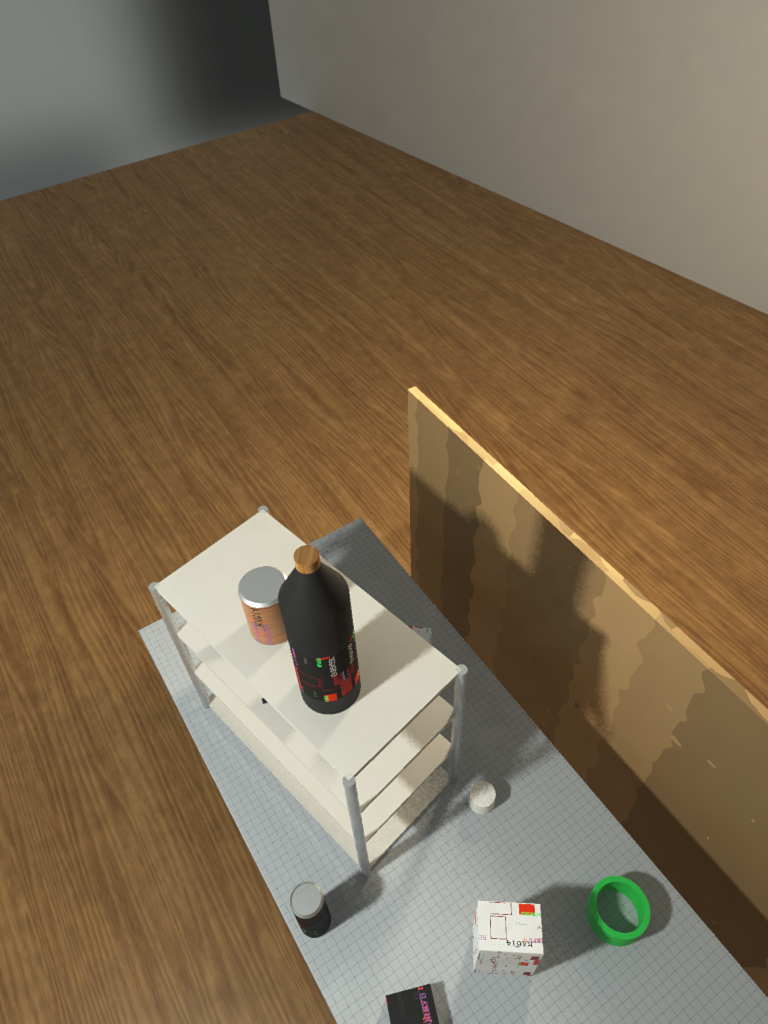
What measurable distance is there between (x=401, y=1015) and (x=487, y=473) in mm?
949

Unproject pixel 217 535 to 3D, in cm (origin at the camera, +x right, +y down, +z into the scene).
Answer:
(-59.4, 8.4, 268.7)

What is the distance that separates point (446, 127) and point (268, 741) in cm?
403.3

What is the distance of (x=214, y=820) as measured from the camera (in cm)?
202.3

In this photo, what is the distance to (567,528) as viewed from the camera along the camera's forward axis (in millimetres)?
1397

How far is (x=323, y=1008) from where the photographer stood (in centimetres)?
173.1

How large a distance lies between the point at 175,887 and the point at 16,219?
3900mm

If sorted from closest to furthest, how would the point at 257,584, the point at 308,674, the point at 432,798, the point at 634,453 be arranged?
the point at 308,674, the point at 257,584, the point at 432,798, the point at 634,453

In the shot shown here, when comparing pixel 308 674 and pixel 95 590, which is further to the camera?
pixel 95 590

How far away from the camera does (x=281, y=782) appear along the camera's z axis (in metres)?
1.42

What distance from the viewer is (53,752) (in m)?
2.17

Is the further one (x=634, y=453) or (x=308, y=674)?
(x=634, y=453)

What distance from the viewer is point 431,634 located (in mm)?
1583

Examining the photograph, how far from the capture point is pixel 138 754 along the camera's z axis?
2154mm

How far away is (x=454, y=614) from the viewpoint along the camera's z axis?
6.686 ft

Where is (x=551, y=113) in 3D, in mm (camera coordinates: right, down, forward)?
(837, -1990, 3760)

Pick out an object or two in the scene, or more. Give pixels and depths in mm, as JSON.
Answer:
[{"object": "cylinder", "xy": [481, 797], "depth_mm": 1357}]

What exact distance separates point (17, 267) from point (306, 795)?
11.861 ft
